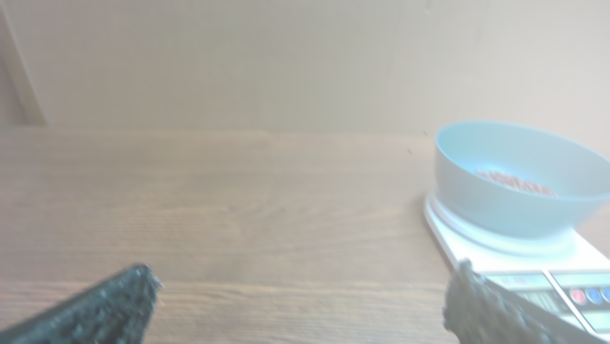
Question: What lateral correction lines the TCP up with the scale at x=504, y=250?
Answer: 0.195 m to the right

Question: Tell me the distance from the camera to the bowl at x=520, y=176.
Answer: approx. 0.388 m

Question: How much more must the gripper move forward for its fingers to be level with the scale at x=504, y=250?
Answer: approx. 0.167 m

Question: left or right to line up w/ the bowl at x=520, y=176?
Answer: right

